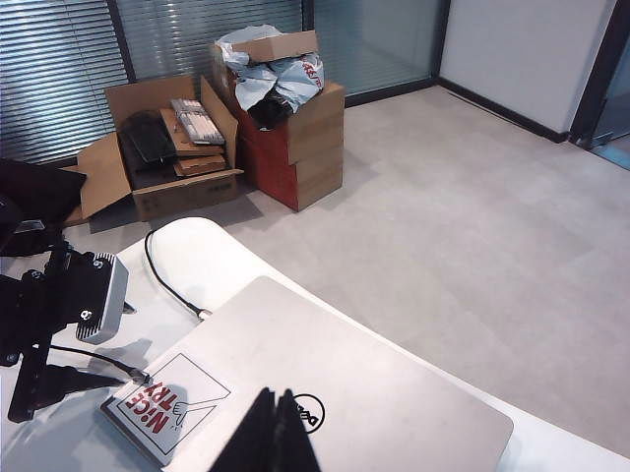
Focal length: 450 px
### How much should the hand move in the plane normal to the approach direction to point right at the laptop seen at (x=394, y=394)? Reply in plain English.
Move 76 mm right and 281 mm down.

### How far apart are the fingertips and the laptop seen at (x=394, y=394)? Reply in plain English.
Something like 371 mm.

